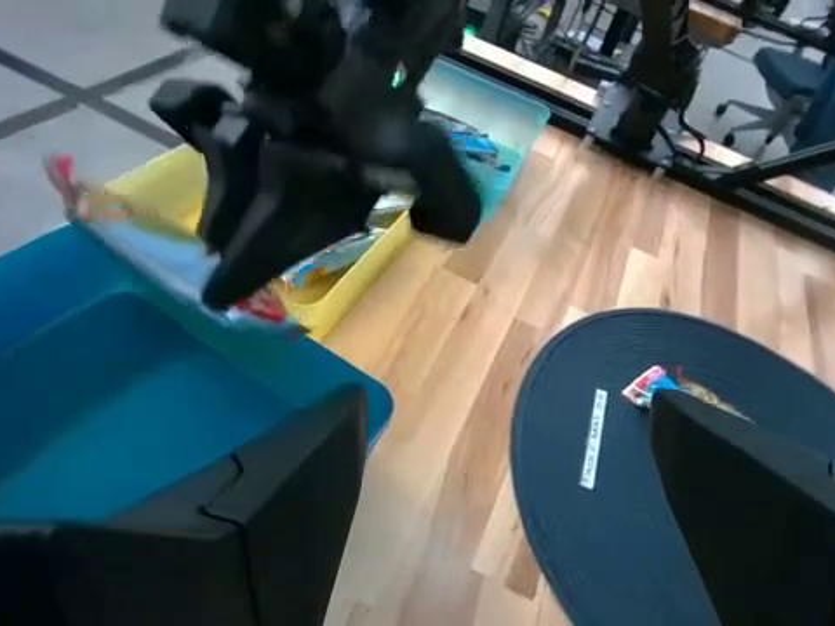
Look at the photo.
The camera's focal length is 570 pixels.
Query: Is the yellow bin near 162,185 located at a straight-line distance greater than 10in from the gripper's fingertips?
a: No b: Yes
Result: b
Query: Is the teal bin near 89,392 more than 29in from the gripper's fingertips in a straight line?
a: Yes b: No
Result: b
